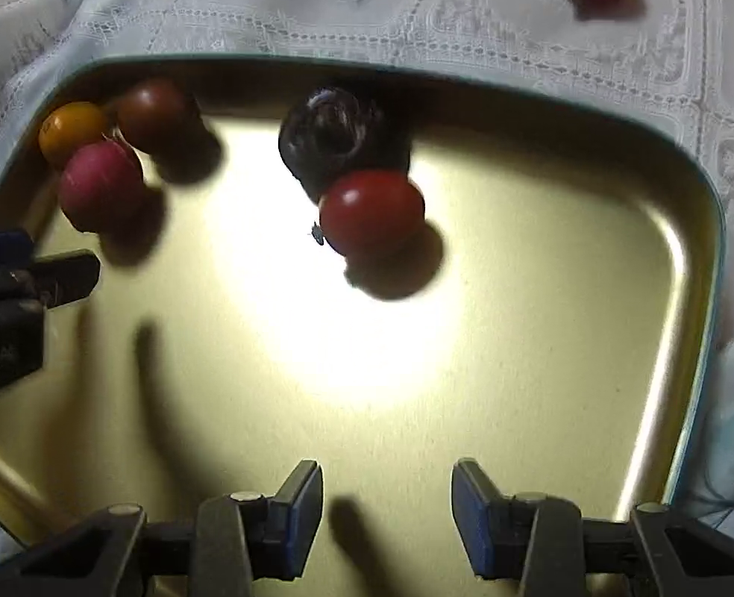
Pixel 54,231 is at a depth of 256 millimeters.
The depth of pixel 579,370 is 175 millimeters.
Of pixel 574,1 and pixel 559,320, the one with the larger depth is pixel 574,1.
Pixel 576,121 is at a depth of 177 millimeters.
